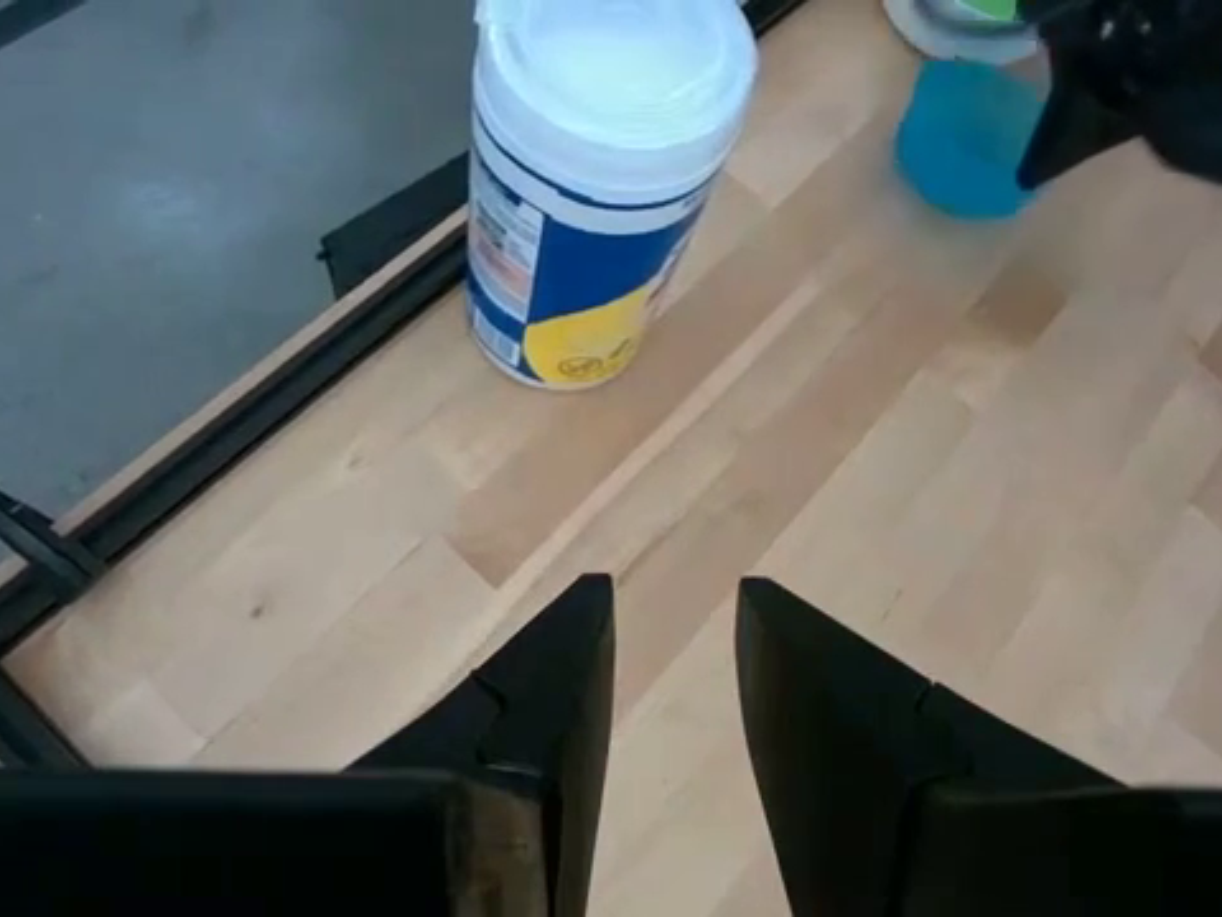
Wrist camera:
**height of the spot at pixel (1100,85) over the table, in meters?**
0.138

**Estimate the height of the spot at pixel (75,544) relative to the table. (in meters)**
0.026

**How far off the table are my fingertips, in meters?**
0.333

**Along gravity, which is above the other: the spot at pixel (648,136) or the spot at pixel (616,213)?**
spot at pixel (648,136)

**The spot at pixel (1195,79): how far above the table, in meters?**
0.168

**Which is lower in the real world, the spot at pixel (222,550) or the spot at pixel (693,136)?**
spot at pixel (222,550)

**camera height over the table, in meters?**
0.439

